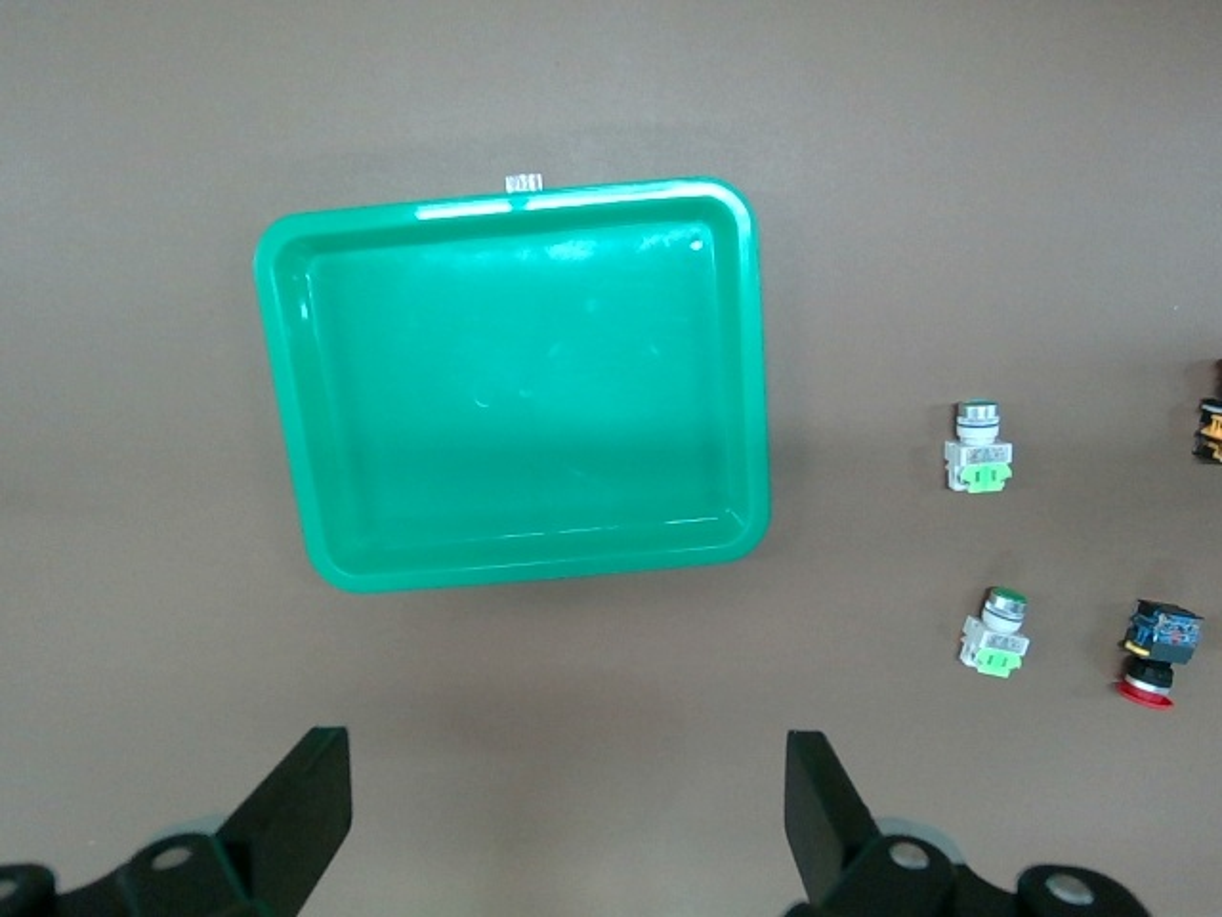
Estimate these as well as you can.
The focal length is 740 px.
Q: what depth is the green tray near column 520, row 377 at
(in cm) A rough figure will do. Just the number.
A: 53
Q: Please work out how wide the green tray near column 520, row 377 is. (in cm) A rough figure will do. Just the number.
A: 33
